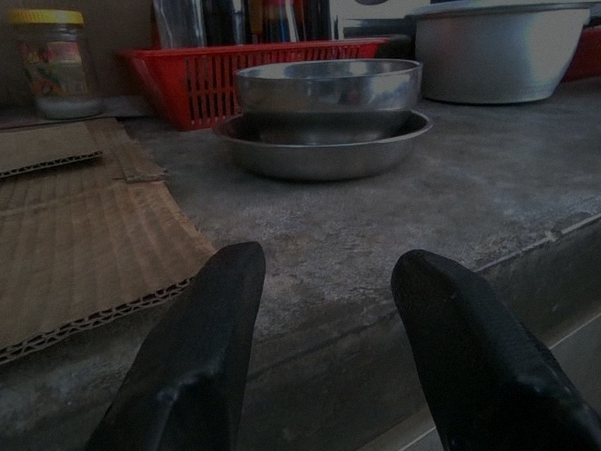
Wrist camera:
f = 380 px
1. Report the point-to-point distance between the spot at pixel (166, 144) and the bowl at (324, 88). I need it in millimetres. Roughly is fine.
Estimated: 191mm.
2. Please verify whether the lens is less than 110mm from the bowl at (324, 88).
No.
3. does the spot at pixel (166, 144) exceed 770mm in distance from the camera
No.
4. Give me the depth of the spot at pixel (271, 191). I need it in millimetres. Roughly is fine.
246mm.
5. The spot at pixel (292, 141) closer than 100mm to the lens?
No.
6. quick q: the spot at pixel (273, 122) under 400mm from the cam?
Yes.
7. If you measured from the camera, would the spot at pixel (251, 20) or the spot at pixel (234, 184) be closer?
Closer: the spot at pixel (234, 184)
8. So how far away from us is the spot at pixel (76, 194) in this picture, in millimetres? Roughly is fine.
The camera is 234mm from the spot at pixel (76, 194).
